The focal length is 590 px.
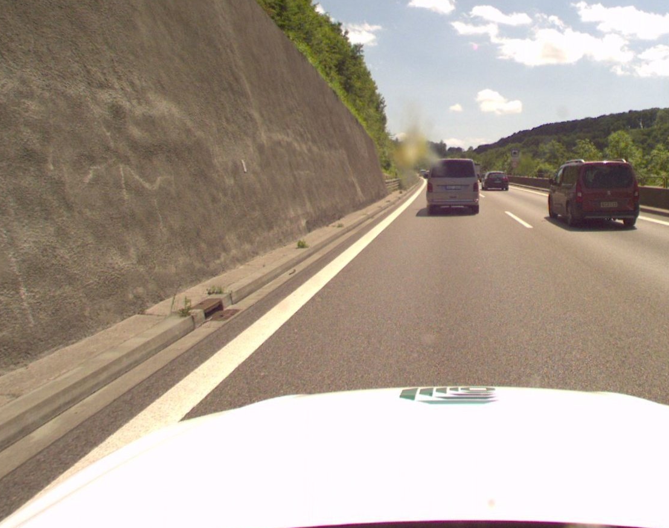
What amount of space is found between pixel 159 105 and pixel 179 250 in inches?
77.2

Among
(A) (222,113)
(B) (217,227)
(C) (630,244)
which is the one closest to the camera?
(B) (217,227)

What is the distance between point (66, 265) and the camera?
5.58 m

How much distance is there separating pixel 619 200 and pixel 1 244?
1309 cm

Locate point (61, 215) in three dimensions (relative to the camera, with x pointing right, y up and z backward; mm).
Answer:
(-2308, 457, -5618)

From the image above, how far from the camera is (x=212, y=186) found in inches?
353

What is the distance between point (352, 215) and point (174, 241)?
11.6 meters

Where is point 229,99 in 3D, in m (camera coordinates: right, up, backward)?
(-1.82, 2.92, -10.65)

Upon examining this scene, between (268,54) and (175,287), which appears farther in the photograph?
(268,54)

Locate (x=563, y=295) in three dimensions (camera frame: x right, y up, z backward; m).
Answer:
(2.78, -0.40, -6.85)

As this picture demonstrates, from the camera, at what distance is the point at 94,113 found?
6.51 meters

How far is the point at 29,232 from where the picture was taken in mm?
5266

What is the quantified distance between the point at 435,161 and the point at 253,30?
324 inches

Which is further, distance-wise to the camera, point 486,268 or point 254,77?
point 254,77

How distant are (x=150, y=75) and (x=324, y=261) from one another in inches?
155

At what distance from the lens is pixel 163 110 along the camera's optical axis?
8.01m

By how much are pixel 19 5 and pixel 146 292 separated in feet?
9.77

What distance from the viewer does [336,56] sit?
51.8 meters

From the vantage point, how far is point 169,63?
28.2 feet

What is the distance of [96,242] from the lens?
237 inches

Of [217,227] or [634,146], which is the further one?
[634,146]

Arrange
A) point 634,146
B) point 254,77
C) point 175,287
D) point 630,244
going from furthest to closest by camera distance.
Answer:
point 634,146 → point 254,77 → point 630,244 → point 175,287

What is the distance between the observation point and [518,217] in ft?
59.4
